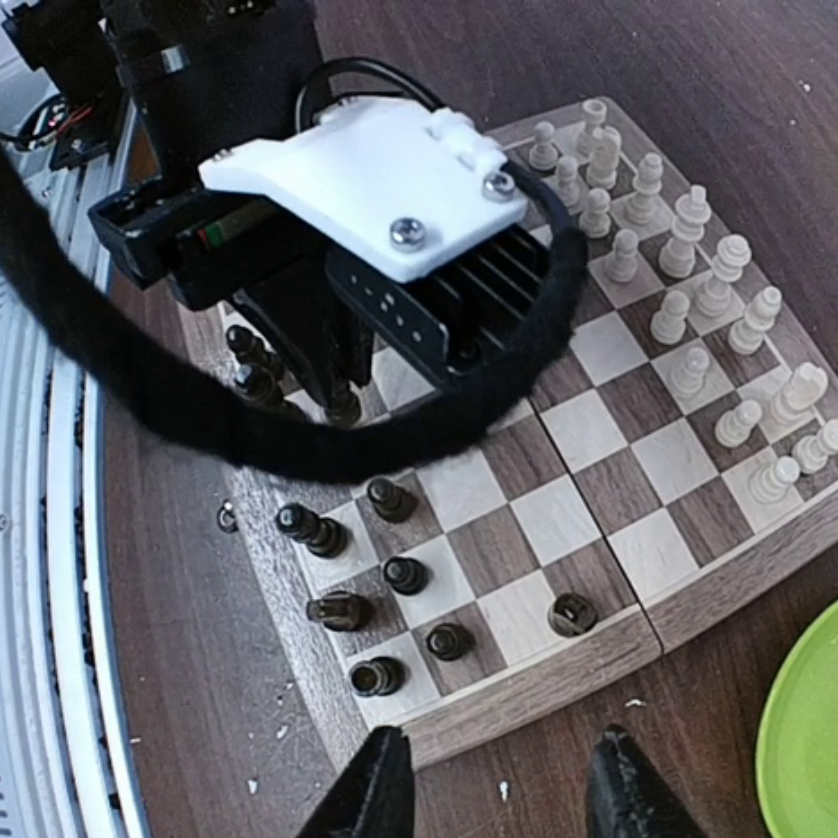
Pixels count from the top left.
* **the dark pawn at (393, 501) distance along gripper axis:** 149 millimetres
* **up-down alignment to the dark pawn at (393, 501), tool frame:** down by 39 millimetres
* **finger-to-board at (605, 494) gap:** 169 millimetres
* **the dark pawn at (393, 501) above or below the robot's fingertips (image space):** above
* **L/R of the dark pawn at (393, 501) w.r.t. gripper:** left
